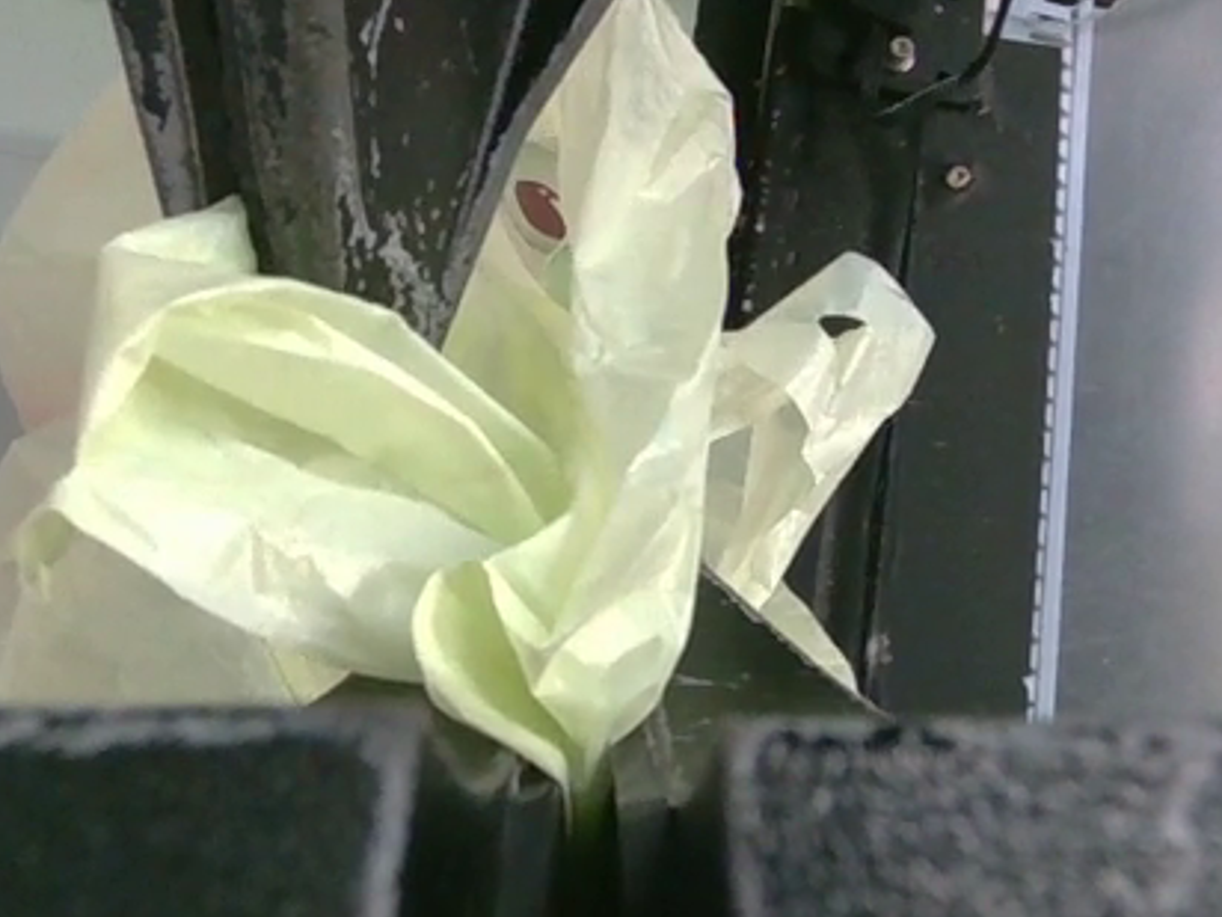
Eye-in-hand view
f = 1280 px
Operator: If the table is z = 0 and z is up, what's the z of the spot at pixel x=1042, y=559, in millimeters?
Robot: It's 0 mm up.
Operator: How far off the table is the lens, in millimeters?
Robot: It's 447 mm up.
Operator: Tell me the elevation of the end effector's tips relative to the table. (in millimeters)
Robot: The tips are 300 mm up.
